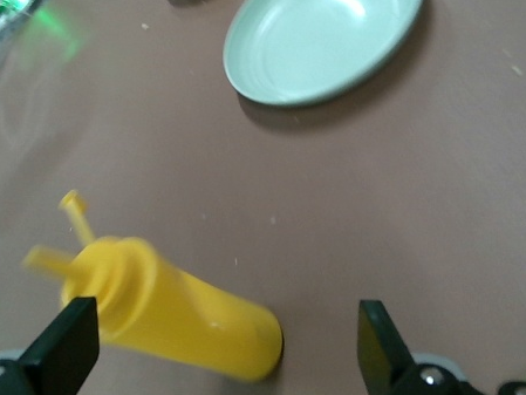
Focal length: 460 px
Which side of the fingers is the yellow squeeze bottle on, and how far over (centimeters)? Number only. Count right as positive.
-3.4
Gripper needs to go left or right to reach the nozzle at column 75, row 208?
left
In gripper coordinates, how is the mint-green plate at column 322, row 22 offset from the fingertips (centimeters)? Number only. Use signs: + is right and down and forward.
(+7.2, -14.4, +28.8)
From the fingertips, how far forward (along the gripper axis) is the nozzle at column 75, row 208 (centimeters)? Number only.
5.6
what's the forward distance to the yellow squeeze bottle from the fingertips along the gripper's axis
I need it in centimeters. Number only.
2.9
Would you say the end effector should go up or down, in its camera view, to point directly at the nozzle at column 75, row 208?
up
